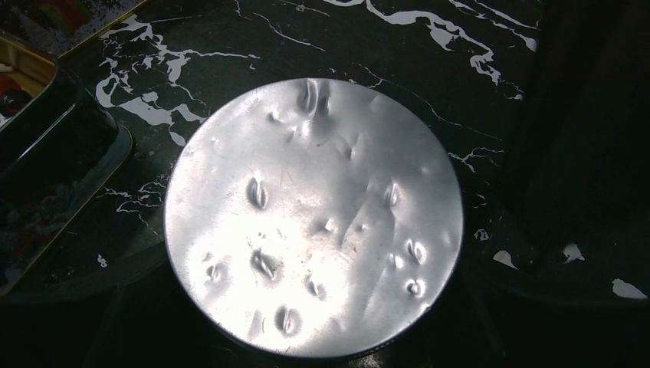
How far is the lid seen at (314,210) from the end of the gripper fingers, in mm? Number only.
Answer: 63
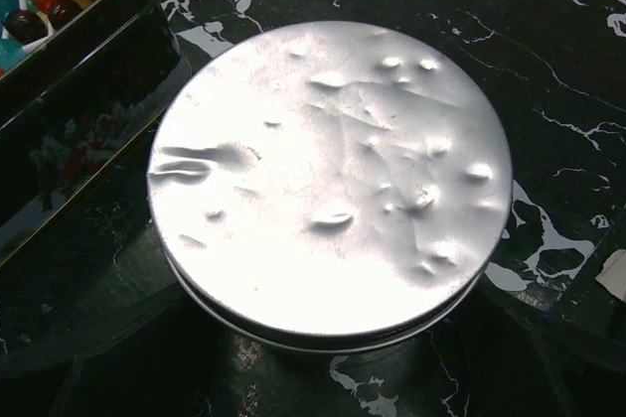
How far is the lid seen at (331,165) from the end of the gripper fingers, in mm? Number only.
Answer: 64
